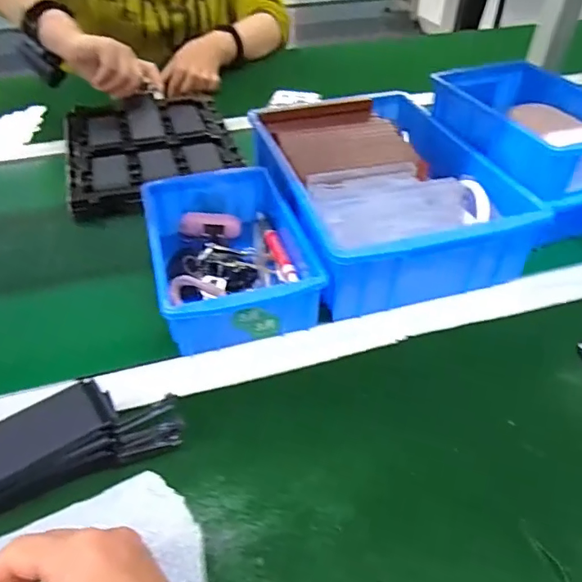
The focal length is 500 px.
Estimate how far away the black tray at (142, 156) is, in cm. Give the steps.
Endpoints: (67, 182), (238, 149)
Physical span ~ 22.9 cm
Span in pixels = sqrt((238 - 67)**2 + (182 - 149)**2) = 174 px
Distance from the camera = focal length * physical span / span in pixels = 500 * 22.9 / 174 = 65.8 cm
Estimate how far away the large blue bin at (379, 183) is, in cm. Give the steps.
Endpoints: (249, 113), (550, 223)
Physical span ~ 33.7 cm
Span in pixels = sqrt((550 - 249)**2 + (223 - 113)**2) = 320 px
Distance from the camera = focal length * physical span / span in pixels = 500 * 33.7 / 320 = 52.7 cm
